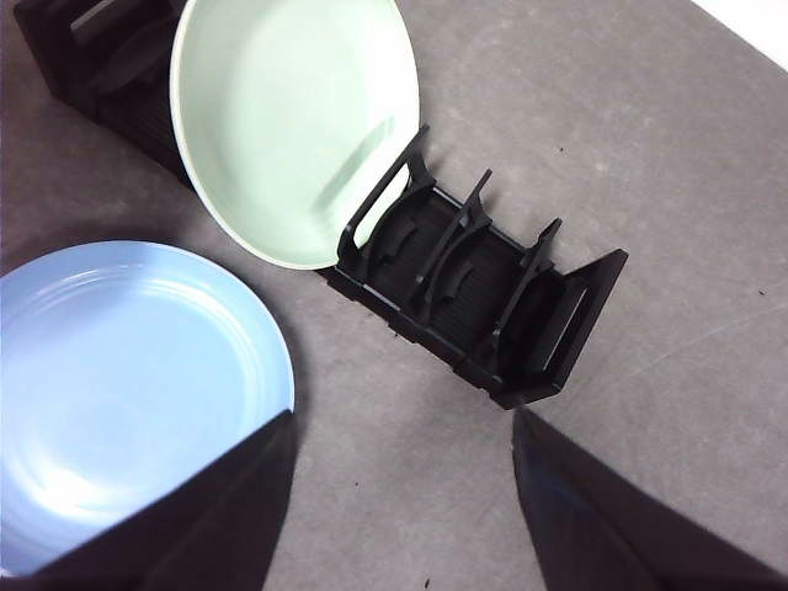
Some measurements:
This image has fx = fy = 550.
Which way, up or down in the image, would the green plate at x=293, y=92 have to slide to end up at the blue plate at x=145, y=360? Down.
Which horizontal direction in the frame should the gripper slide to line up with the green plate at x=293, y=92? Left.
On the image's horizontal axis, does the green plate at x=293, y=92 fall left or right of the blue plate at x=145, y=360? Right.
